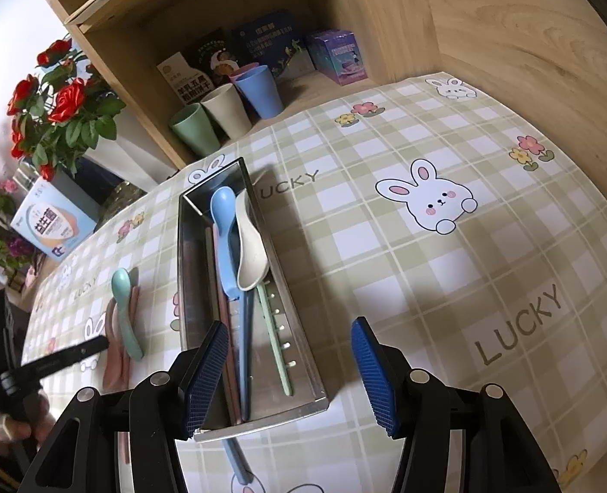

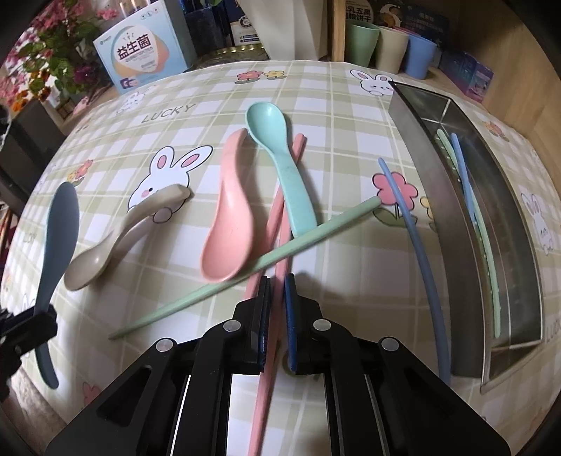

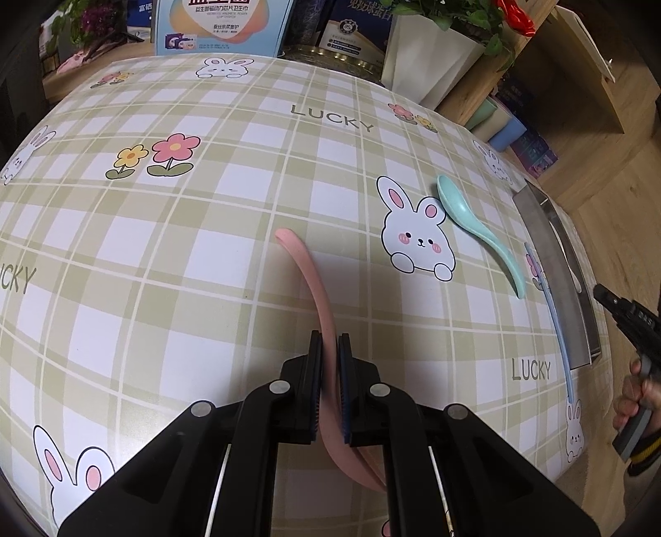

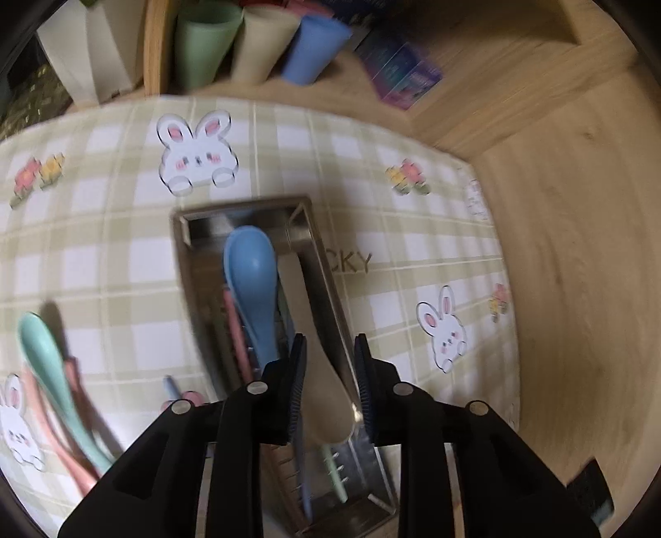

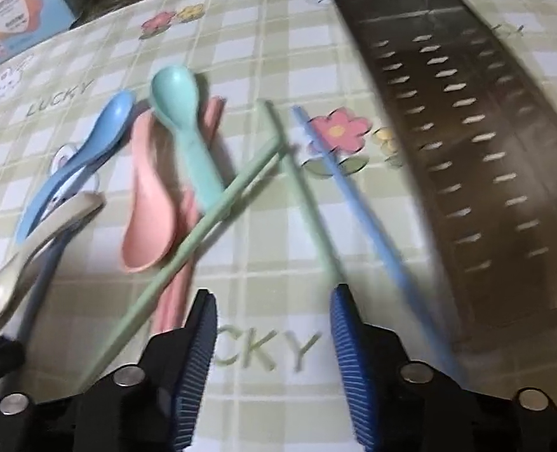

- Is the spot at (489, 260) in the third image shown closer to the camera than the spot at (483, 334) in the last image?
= No
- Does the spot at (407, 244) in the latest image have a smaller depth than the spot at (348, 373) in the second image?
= No
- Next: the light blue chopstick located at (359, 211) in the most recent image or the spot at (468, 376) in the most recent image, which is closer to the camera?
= spot at (468, 376) in the most recent image
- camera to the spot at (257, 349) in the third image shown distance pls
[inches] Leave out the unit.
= 4.7
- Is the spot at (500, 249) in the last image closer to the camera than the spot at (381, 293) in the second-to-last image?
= Yes
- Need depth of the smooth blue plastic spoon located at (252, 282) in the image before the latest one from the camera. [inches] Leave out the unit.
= 6.6
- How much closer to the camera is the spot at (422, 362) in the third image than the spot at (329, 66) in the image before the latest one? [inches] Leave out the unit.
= 7.5
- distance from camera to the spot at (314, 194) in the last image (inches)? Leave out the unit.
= 8.7
